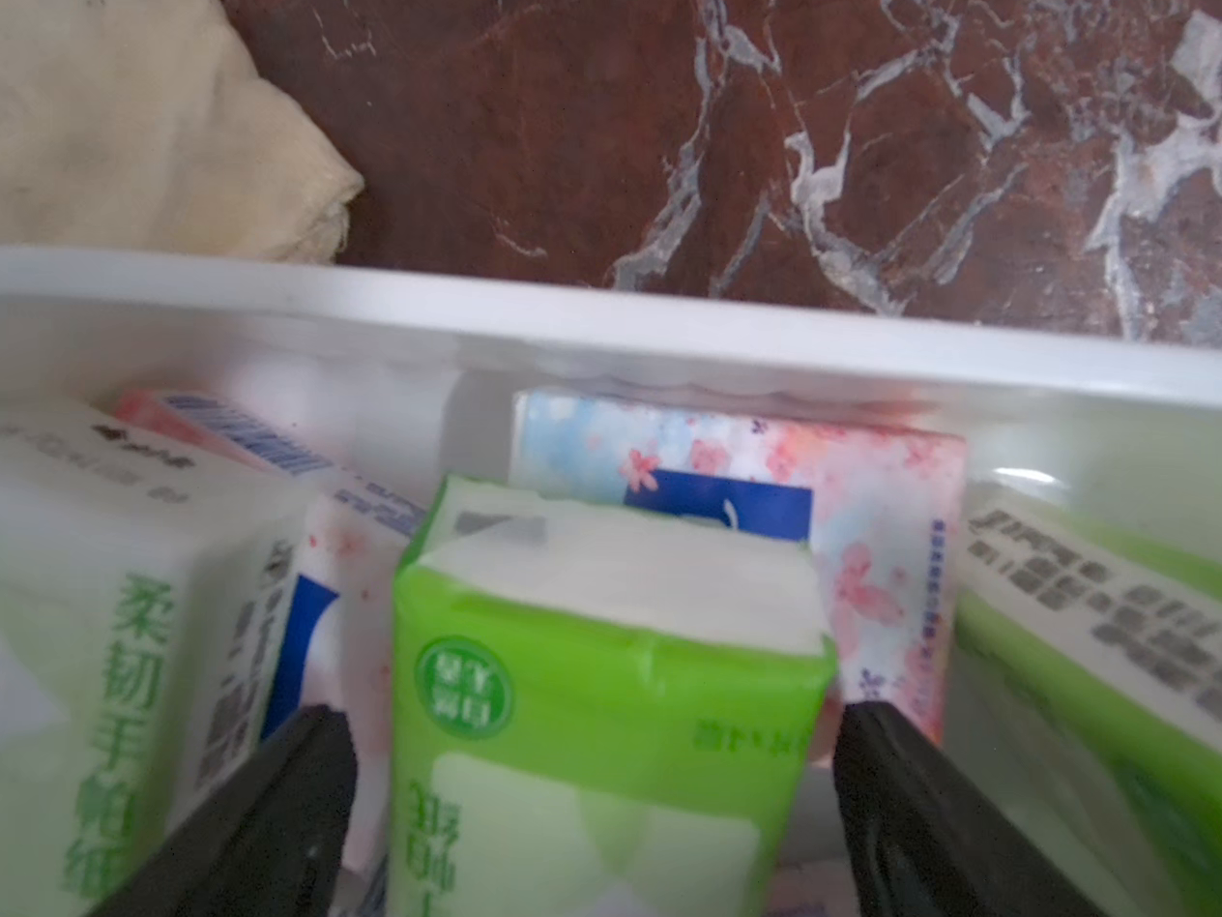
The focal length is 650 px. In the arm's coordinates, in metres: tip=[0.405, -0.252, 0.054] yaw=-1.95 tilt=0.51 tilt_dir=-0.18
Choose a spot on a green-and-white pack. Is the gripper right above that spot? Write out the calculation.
Green-and-white pack: pixel (600, 799)
Spot straight below the gripper: (592, 735)
Error right in the picture ≈ 0.003 m
Error up in the picture ≈ 0.003 m
Picture right, in the arm's axes = (cos(yaw), sin(yaw)) = (cos(-1.95), sin(-1.95)) = (-0.370, -0.929)
Picture up, in the arm's axes = (-sin(yaw), cos(yaw)) = (0.929, -0.370)
Move = error right × picture right + error up × picture up = 0.003 × (-0.370, -0.929) + 0.003 × (0.929, -0.370) = (0.002, -0.004) m
New position = tip + move = (0.405, -0.252) + (0.002, -0.004) = (0.407, -0.256) m
Distance to move = √(0.002² + (-0.004)²) = 0.004 m
Lined up (within 0.02 m)? 0.004 < 0.02, so yes
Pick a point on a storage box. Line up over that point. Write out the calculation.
Storage box: pixel (571, 304)
Spot straight below the gripper: (592, 735)
Error right in the picture ≈ 0.001 m
Error up in the picture ≈ 0.056 m
Picture right, in the arm's axes = (cos(yaw), sin(yaw)) = (cos(-1.95), sin(-1.95)) = (-0.370, -0.929)
Picture up, in the arm's axes = (-sin(yaw), cos(yaw)) = (0.929, -0.370)
Move = error right × picture right + error up × picture up = 0.001 × (-0.370, -0.929) + 0.056 × (0.929, -0.370) = (0.052, -0.022) m
New position = tip + move = (0.405, -0.252) + (0.052, -0.022) = (0.457, -0.274) m
Distance to move = √(0.052² + (-0.022)²) = 0.056 m
Lined up already (within 0.02 m)? 0.056 ≥ 0.02, so no
